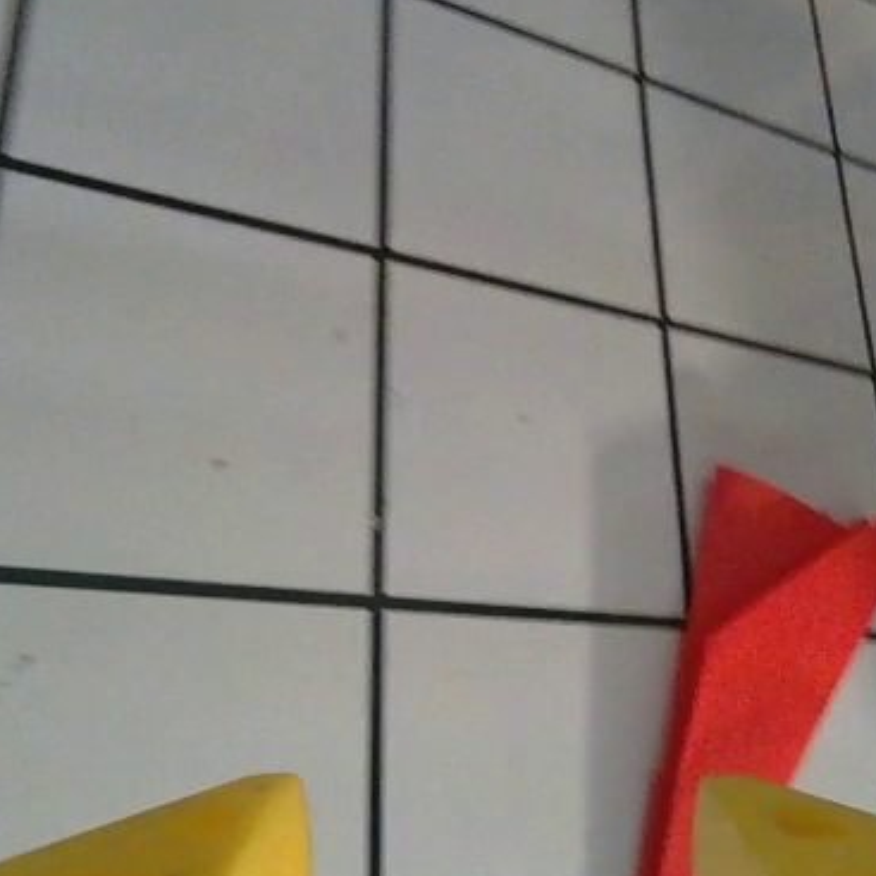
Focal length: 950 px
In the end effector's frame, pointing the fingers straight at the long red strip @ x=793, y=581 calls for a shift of 9.5 centimetres right and 8.9 centimetres down.
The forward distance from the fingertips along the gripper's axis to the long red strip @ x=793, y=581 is 18.3 centimetres.
